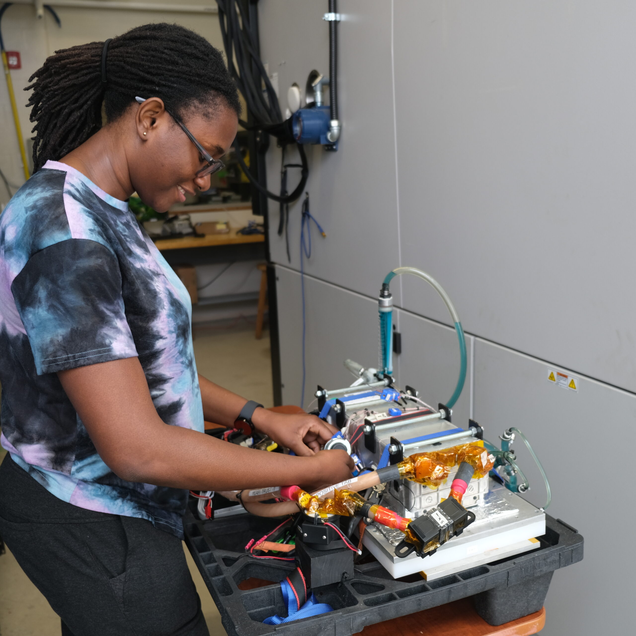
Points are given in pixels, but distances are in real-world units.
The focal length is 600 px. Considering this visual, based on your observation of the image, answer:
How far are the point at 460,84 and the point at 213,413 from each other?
0.98 meters

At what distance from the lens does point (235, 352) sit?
4.91 m

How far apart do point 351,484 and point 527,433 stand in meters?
0.79

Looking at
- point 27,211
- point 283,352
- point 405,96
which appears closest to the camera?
point 27,211

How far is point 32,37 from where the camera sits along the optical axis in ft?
16.1

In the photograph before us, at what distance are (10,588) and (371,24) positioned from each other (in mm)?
2293

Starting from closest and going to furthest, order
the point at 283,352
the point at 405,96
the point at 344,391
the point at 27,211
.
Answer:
the point at 27,211 → the point at 344,391 → the point at 405,96 → the point at 283,352

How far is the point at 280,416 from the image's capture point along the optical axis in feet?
3.65

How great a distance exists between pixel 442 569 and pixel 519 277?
2.59 feet

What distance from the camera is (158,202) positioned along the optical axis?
36.2 inches

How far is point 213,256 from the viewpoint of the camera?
5.07 metres

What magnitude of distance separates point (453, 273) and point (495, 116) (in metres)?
0.41

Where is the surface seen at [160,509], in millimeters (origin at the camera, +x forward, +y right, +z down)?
(903, -236, 287)

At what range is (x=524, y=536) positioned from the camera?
85cm

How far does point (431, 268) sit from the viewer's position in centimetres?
169

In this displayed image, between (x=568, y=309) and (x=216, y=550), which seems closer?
(x=216, y=550)

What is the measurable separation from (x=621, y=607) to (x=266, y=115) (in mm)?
2057

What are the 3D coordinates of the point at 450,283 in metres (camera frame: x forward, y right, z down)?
(1.62, 0.35, -0.09)

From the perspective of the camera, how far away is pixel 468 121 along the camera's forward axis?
1470mm

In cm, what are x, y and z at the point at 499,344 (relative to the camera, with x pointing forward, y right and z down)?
(149, 45, 7)

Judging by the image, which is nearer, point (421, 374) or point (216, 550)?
point (216, 550)

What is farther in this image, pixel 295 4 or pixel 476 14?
pixel 295 4

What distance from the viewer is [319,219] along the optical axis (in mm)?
2338
